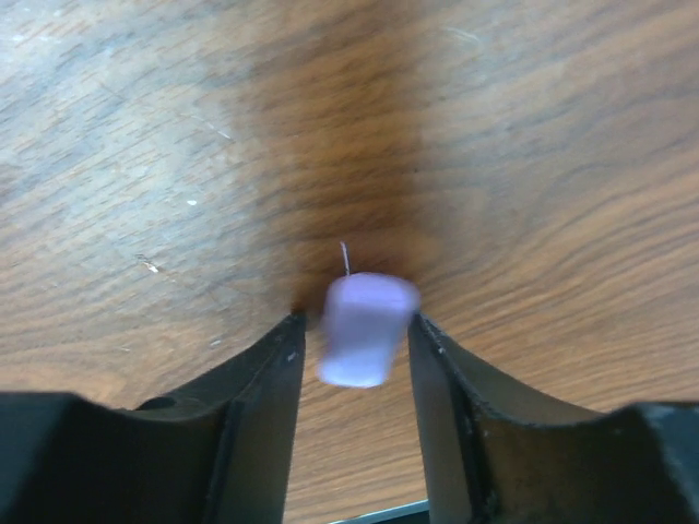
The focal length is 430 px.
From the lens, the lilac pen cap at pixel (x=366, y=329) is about 14 cm away.
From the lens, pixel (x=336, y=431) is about 20 cm away.
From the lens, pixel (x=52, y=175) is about 11 cm away.
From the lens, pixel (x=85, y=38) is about 9 cm away.
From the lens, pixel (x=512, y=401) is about 7 cm away.
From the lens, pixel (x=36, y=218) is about 12 cm away.
